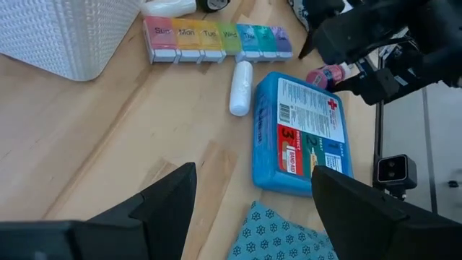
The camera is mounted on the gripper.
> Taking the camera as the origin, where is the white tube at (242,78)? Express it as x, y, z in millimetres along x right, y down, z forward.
[13, -73, 315]
